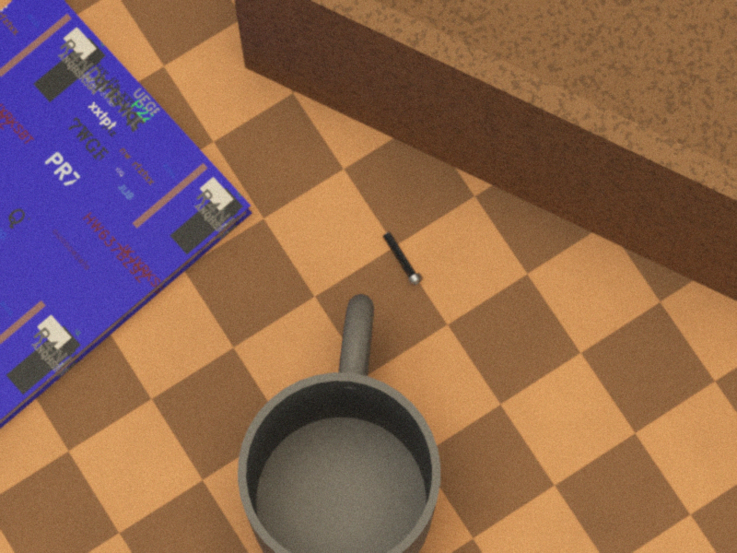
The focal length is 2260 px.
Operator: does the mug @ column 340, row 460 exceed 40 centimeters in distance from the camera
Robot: Yes
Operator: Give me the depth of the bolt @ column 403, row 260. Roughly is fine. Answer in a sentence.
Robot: The depth is 90 centimeters.
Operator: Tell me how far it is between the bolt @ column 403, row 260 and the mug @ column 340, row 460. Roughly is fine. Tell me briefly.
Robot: roughly 8 centimeters
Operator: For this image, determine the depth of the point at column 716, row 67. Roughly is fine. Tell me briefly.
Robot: Around 92 centimeters.
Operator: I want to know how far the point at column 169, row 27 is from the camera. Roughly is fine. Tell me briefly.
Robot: 92 centimeters from the camera.
